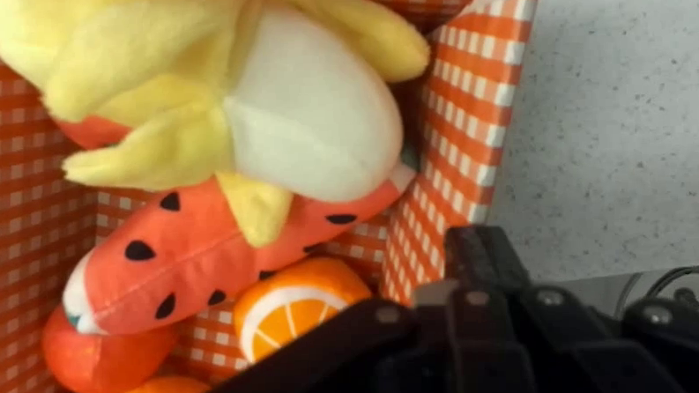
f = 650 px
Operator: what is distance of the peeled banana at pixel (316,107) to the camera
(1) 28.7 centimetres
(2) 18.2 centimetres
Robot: 2
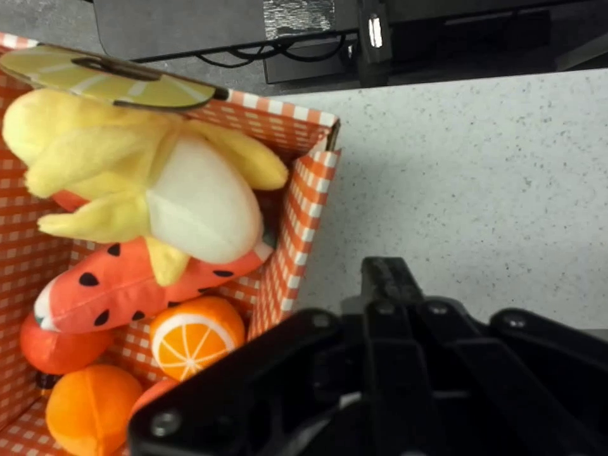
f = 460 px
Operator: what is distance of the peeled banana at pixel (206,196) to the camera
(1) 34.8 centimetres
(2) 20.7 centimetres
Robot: 2
